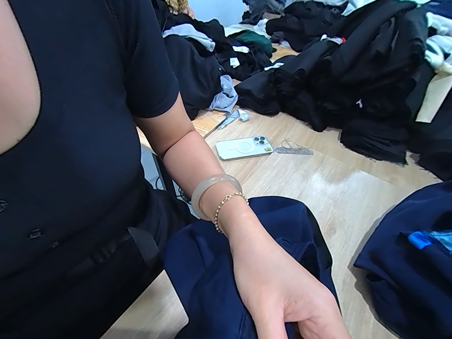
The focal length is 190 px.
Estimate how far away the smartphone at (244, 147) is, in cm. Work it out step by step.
Edges: (216, 152), (270, 144)
True size across the view ≈ 16.1 cm
Size in the image = √((270 - 216)² + (152 - 144)²) = 55 px
Distance = focal length × true size / size in the image = 190 × 16.1 / 55 = 55.6 cm
